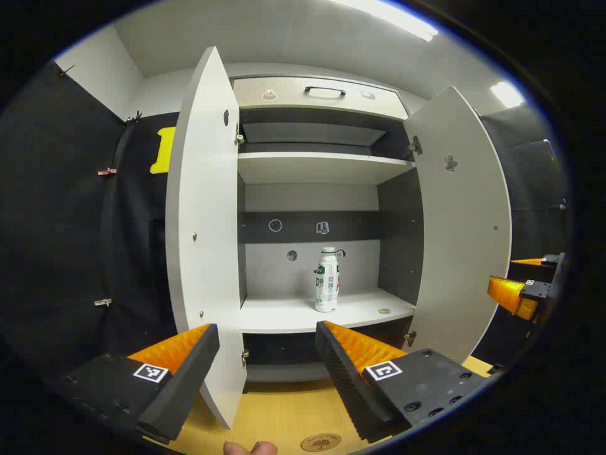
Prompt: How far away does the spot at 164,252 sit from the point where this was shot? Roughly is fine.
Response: Somewhere near 75 centimeters.

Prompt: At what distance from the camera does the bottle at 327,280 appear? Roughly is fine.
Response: Looks like 54 centimeters.

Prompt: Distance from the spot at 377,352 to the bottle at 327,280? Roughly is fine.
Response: Estimated: 46 centimeters.

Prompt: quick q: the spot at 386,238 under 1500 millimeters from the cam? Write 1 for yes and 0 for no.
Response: 1

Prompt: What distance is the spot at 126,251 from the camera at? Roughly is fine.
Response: Roughly 66 centimeters from the viewpoint.

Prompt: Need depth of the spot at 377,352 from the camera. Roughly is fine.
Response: Looks like 9 centimeters.

